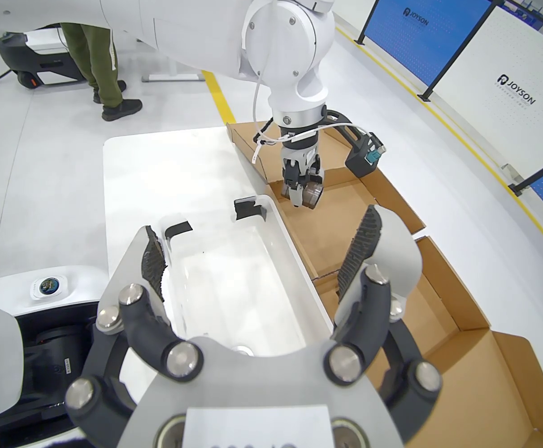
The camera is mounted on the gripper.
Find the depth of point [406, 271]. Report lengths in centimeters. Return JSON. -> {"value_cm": 8.4}
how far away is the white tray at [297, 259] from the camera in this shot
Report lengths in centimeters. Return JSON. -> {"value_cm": 34.7}
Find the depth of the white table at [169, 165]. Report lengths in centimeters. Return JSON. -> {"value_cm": 50.0}
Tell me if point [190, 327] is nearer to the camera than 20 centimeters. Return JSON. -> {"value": false}
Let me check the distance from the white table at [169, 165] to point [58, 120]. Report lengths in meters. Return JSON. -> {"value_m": 1.496}
